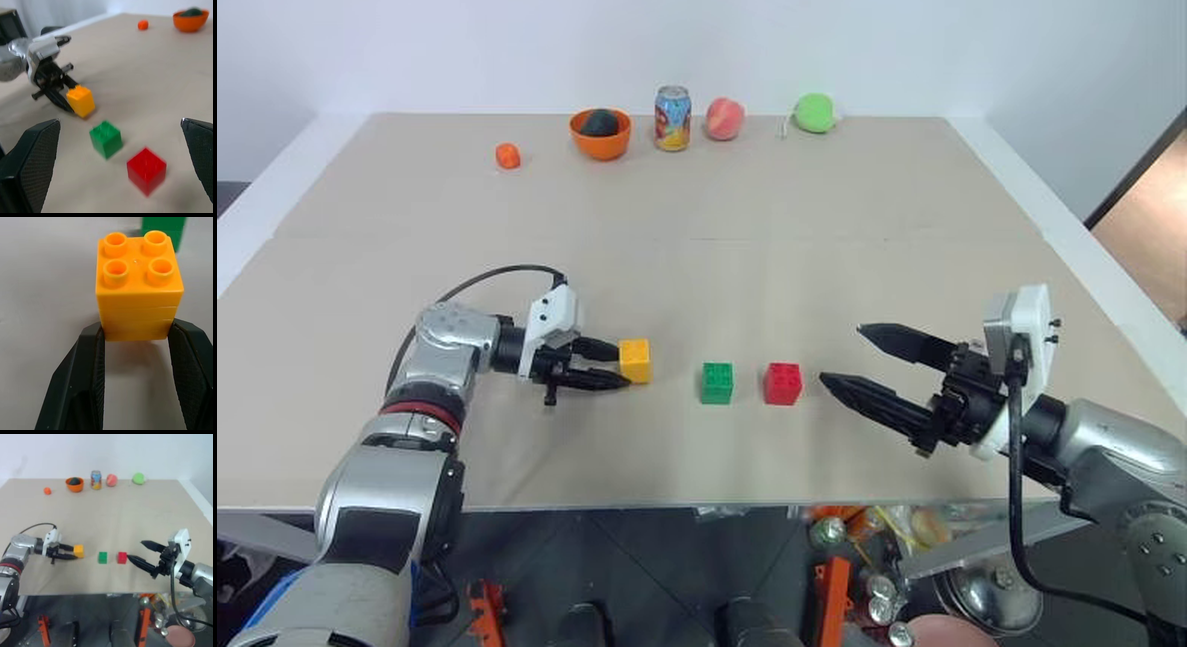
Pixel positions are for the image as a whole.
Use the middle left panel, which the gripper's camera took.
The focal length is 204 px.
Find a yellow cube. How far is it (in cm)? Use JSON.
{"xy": [138, 291], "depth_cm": 7.7}
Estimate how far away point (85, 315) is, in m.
0.113
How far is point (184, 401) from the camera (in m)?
0.079
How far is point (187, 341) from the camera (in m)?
0.077
